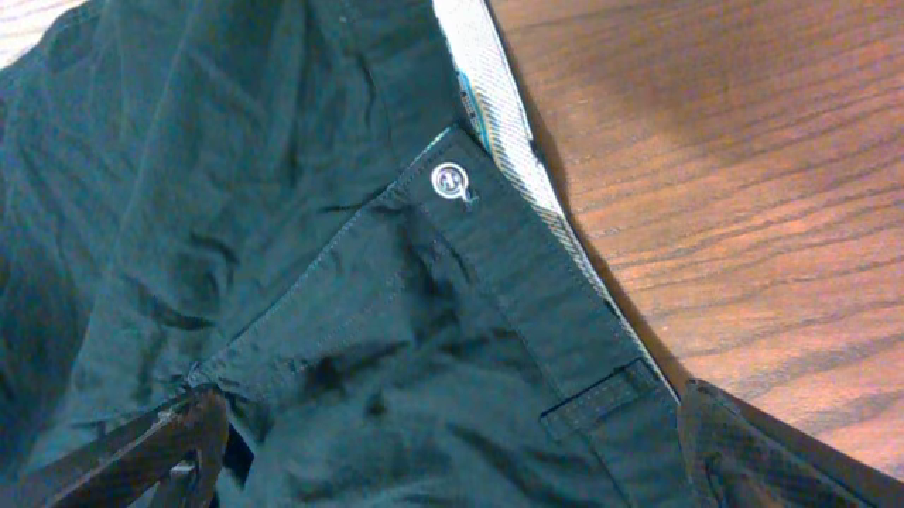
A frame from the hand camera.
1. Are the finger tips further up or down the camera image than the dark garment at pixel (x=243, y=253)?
down
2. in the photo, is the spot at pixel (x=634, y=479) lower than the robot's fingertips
yes
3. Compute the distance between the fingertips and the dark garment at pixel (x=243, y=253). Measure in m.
0.204 meters
